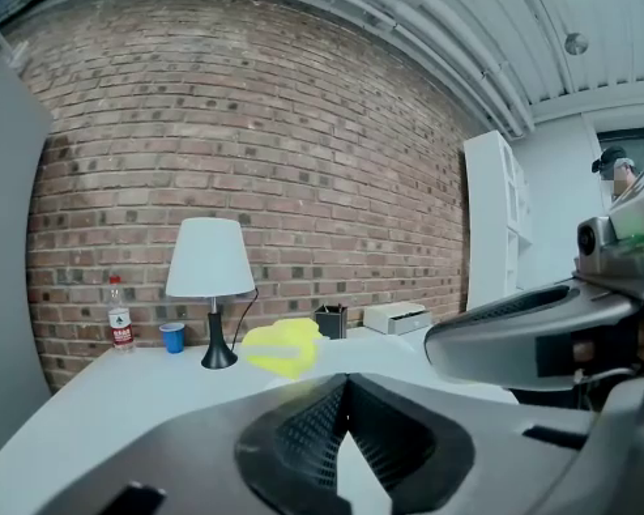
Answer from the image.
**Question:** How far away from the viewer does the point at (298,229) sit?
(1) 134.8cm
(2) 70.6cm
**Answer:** 2

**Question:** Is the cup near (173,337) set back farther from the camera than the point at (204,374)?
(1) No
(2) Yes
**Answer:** 2

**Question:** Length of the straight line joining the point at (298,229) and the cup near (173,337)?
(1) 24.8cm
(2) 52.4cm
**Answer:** 2

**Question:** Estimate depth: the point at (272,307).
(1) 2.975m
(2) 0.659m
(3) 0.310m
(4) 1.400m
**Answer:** 2

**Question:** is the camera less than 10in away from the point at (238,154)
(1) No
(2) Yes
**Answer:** 1

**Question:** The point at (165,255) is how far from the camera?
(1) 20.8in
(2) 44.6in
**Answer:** 1

